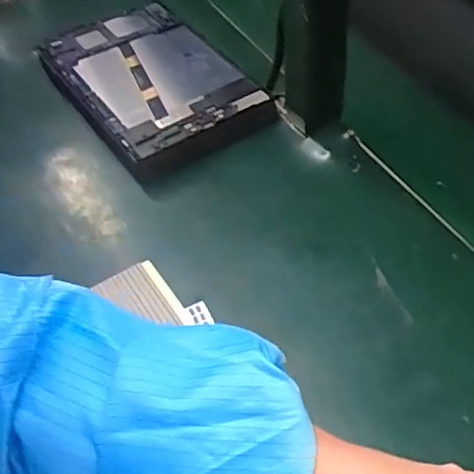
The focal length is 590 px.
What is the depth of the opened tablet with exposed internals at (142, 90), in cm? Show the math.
Edge pixels: (36, 49), (277, 118)
True span: about 26.7 cm
Span in the image = sqrt((277 - 36)^2 + (118 - 49)^2) = 251 px
Depth = focal length * true span / span in the image = 590 * 26.7 / 251 = 62.8 cm
